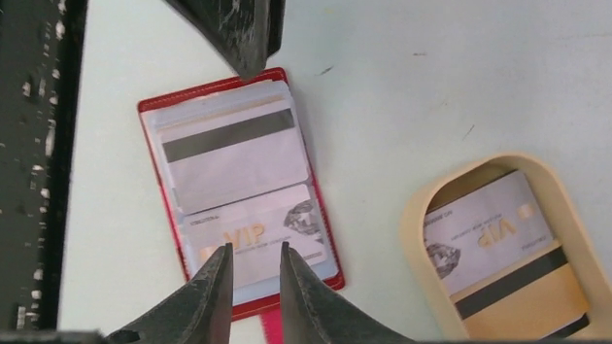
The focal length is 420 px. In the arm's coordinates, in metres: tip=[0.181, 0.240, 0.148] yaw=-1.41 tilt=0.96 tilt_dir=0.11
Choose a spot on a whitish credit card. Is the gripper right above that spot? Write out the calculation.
Whitish credit card: at (269, 220)
Spot straight below the gripper: (240, 246)
Offset right in the picture ≈ 0.019 m
Offset up in the picture ≈ 0.017 m
Picture right, in the arm's axes = (cos(yaw), sin(yaw)) = (cos(-1.41), sin(-1.41)) = (0.160, -0.987)
Picture up, in the arm's axes = (-sin(yaw), cos(yaw)) = (0.987, 0.160)
Move = offset right × picture right + offset up × picture up = 0.019 × (0.160, -0.987) + 0.017 × (0.987, 0.160) = (0.020, -0.016) m
New position = tip + move = (0.181, 0.240) + (0.020, -0.016) = (0.201, 0.224) m
Length of the move = √(0.020² + (-0.016)²) = 0.026 m
Lined up (within 0.02 m)? 0.026 ≥ 0.02, so no
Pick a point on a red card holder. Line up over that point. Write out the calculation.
Red card holder: at (169, 100)
Spot straight below the gripper: (240, 246)
Offset right in the picture ≈ -0.048 m
Offset up in the picture ≈ 0.098 m
Picture right, in the arm's axes = (cos(yaw), sin(yaw)) = (cos(-1.41), sin(-1.41)) = (0.160, -0.987)
Picture up, in the arm's axes = (-sin(yaw), cos(yaw)) = (0.987, 0.160)
Move = offset right × picture right + offset up × picture up = -0.048 × (0.160, -0.987) + 0.098 × (0.987, 0.160) = (0.089, 0.063) m
New position = tip + move = (0.181, 0.240) + (0.089, 0.063) = (0.270, 0.303) m
Length of the move = √(0.089² + 0.063²) = 0.109 m
Lined up before moving (within 0.02 m)? 0.109 ≥ 0.02, so no
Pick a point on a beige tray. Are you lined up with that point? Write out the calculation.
Beige tray: at (609, 326)
Spot straight below the gripper: (240, 246)
Offset right in the picture ≈ 0.241 m
Offset up in the picture ≈ -0.051 m
Picture right, in the arm's axes = (cos(yaw), sin(yaw)) = (cos(-1.41), sin(-1.41)) = (0.160, -0.987)
Picture up, in the arm's axes = (-sin(yaw), cos(yaw)) = (0.987, 0.160)
Move = offset right × picture right + offset up × picture up = 0.241 × (0.160, -0.987) + (-0.051) × (0.987, 0.160) = (-0.012, -0.246) m
New position = tip + move = (0.181, 0.240) + (-0.012, -0.246) = (0.169, -0.006) m
Length of the move = √((-0.012)² + (-0.246)²) = 0.246 m
Lined up (within 0.02 m)? 0.246 ≥ 0.02, so no
